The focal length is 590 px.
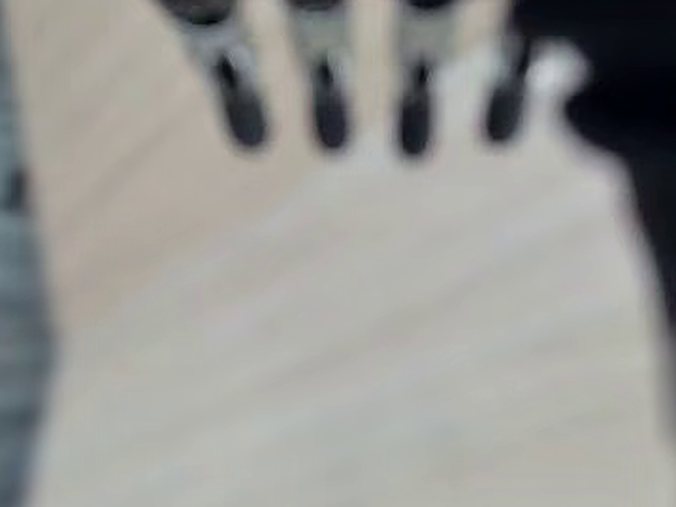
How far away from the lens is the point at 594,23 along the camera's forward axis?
0.06 metres

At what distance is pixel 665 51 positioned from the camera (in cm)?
5.9

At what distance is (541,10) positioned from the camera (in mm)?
66

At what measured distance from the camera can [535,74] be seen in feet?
0.44

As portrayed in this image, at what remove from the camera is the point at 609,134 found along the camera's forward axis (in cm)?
6.8

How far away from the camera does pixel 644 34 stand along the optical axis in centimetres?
5.9

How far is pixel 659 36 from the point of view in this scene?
0.06 metres
